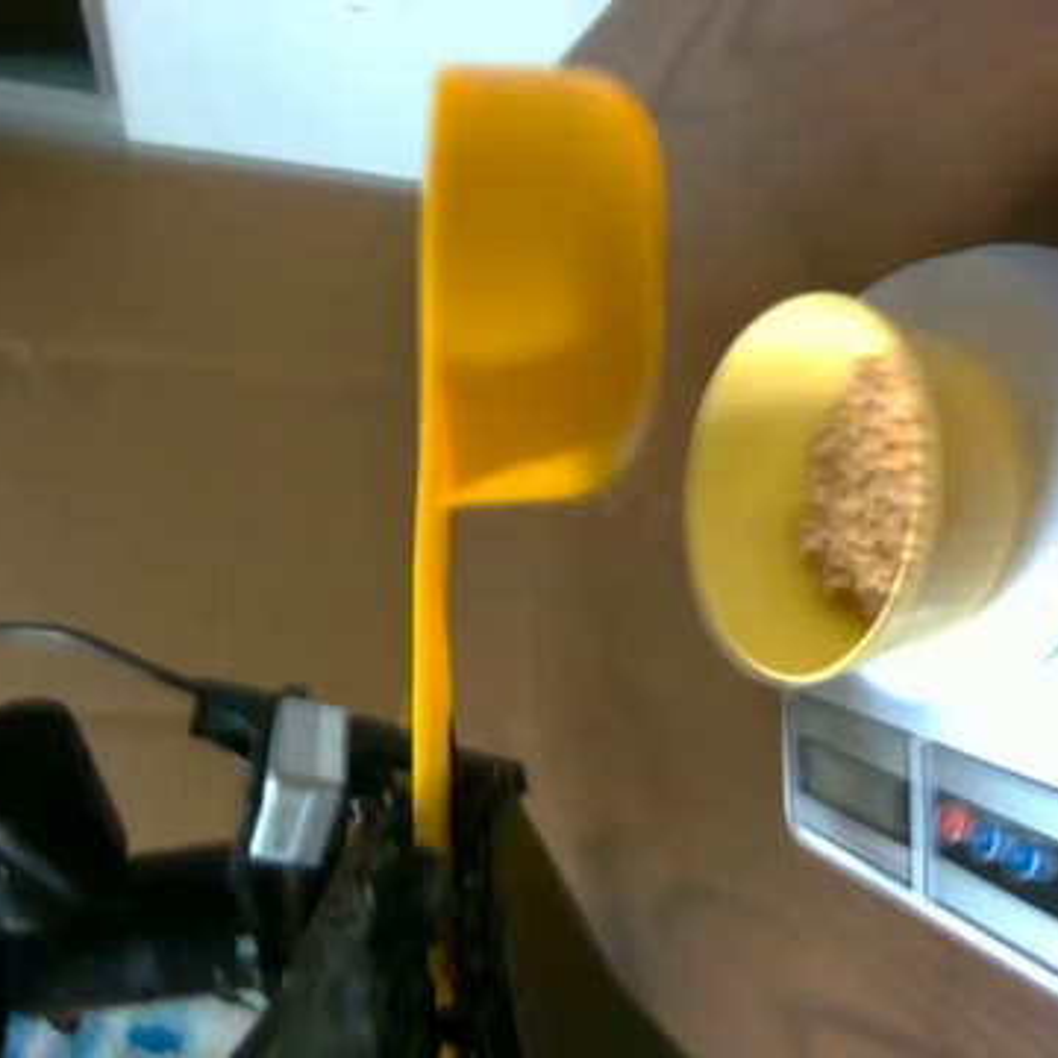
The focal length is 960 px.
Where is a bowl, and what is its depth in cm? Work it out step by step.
Location: (797, 636)
Edge pixels: (771, 679), (923, 332)
Size in the image = √((923 − 771)² + (679 − 332)²) = 379 px
Physical size ≈ 11.3 cm
Distance from the camera = focal length × physical size ÷ size in the image = 960 × 11.3 ÷ 379 = 28.6 cm
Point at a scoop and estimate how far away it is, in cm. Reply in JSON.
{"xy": [524, 289], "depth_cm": 10.9}
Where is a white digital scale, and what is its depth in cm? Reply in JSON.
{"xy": [988, 768], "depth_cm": 29.0}
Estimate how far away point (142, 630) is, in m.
1.013
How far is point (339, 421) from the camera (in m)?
1.056
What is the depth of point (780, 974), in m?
0.418
